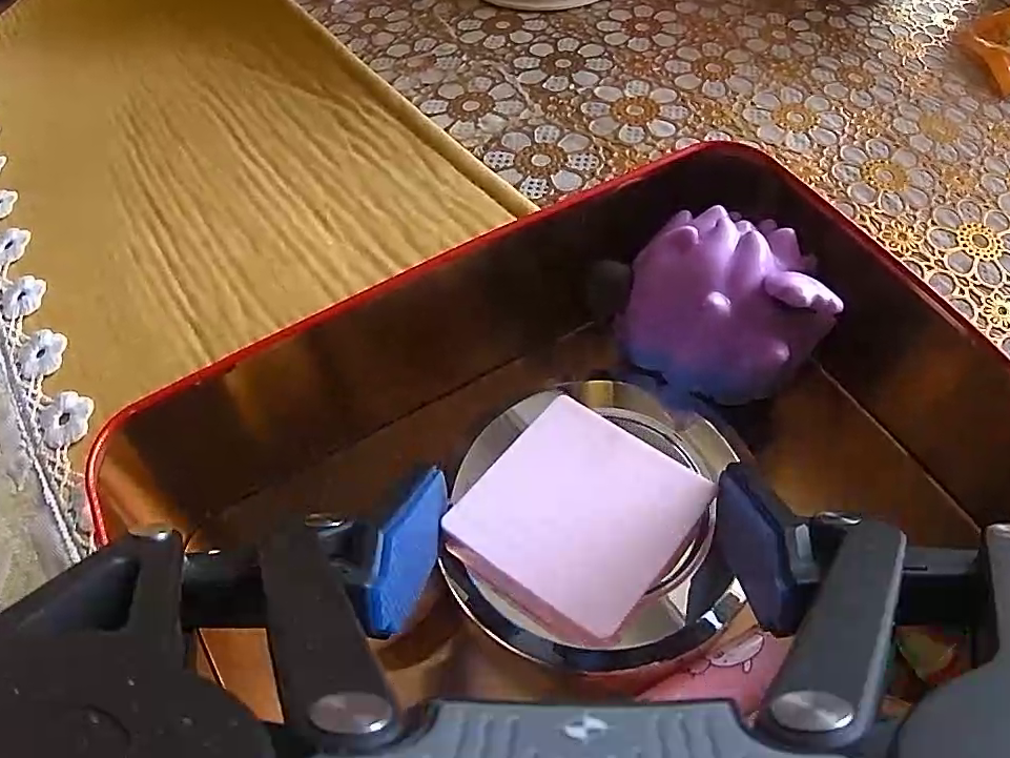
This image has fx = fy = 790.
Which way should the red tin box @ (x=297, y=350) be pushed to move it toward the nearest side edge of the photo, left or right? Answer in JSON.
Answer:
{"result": "left"}
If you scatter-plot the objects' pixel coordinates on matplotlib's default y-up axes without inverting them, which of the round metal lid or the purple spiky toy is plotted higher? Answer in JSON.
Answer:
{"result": "the round metal lid"}
